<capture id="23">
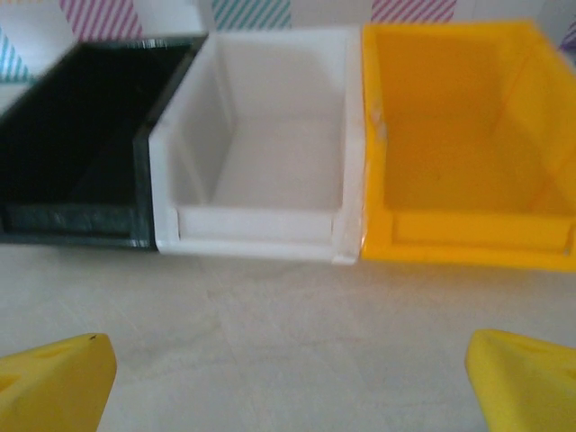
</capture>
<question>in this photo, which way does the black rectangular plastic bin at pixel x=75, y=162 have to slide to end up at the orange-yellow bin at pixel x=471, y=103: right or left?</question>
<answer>Right</answer>
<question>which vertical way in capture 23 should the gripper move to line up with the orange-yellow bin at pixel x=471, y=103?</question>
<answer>Up</answer>
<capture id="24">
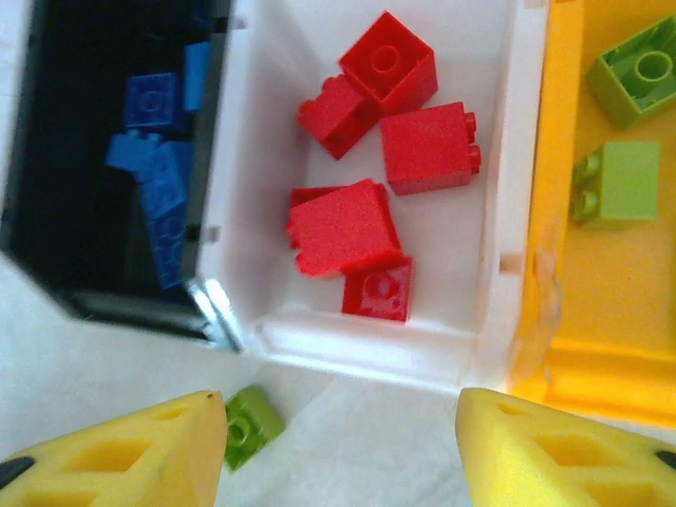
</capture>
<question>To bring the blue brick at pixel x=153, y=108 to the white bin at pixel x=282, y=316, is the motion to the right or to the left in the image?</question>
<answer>Right</answer>
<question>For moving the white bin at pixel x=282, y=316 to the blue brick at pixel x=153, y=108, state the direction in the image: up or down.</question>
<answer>Up</answer>
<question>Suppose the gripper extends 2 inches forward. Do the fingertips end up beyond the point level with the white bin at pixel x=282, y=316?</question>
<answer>No</answer>
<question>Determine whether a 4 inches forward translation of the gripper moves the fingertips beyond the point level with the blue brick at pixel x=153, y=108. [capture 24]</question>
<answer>No</answer>
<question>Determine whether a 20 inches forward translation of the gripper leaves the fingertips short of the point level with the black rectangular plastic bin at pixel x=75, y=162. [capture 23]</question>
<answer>No</answer>
